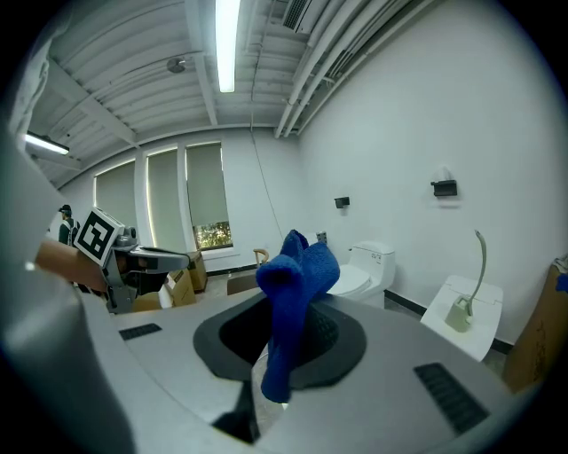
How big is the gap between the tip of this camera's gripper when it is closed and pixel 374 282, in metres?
1.162

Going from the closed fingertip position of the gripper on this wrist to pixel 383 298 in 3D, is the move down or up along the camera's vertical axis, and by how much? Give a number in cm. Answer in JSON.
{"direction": "down", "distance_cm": 57.9}

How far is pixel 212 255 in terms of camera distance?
7.371ft

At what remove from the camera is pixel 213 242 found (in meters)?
2.385

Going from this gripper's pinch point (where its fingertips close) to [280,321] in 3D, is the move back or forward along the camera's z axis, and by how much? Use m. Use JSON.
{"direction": "back", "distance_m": 0.025}

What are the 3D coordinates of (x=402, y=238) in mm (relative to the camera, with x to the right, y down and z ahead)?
(1008, 106, 942)

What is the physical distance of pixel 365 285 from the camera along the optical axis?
0.888 m

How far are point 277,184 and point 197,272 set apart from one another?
1.978 m

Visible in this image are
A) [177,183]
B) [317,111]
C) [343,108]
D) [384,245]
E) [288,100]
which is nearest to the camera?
[384,245]

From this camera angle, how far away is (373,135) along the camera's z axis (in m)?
0.993

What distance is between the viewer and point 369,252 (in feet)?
3.307

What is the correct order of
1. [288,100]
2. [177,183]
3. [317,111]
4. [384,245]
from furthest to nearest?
[177,183]
[317,111]
[288,100]
[384,245]

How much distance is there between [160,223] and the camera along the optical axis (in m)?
1.946

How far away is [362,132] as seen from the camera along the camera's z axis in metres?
1.095

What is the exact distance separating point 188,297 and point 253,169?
220.0cm

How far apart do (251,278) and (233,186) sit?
1.694 m

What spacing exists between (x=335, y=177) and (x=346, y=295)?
4.738 feet

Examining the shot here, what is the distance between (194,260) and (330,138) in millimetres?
2520

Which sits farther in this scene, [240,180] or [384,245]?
[240,180]

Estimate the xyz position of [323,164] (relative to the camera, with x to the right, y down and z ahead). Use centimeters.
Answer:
(56.3, -91.4, 185.7)

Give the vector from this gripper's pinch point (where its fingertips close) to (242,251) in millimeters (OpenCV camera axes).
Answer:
(-785, 421, 2287)

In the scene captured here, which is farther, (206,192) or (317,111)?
(206,192)

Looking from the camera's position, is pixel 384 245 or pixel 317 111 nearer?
pixel 384 245

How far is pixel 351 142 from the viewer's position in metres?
1.277

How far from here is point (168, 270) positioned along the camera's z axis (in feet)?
0.583

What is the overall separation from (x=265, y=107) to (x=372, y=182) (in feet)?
6.921

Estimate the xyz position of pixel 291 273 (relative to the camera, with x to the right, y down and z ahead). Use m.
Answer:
(0.004, 0.030, 0.081)
